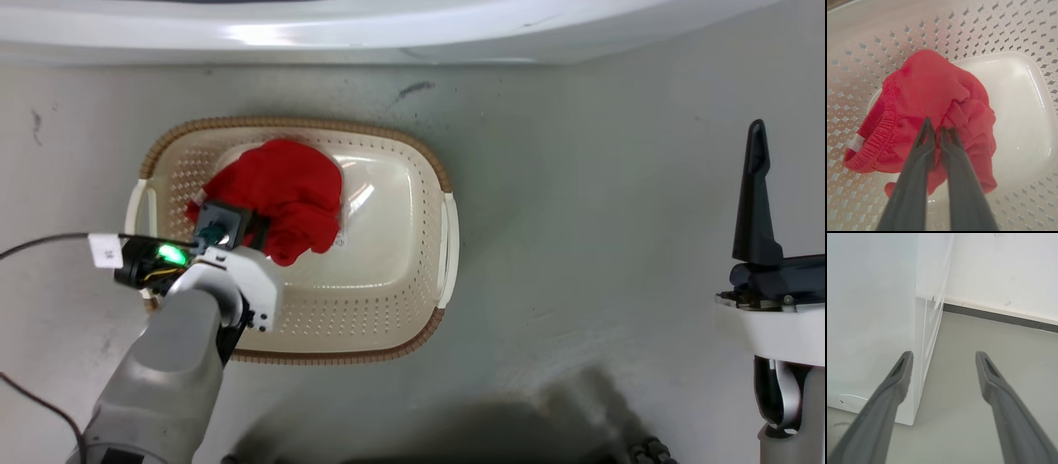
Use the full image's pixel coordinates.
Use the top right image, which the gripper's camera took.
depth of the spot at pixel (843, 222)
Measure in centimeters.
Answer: I'd estimate 13.5 cm.
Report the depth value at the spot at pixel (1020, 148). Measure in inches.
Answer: Roughly 9.9 in.
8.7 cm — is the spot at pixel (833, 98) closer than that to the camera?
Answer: No.
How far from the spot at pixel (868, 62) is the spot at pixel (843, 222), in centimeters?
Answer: 13.9 cm or so.
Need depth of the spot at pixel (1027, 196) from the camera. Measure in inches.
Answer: I'd estimate 8.7 in.
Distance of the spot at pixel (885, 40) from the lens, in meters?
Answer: The depth is 0.147 m.
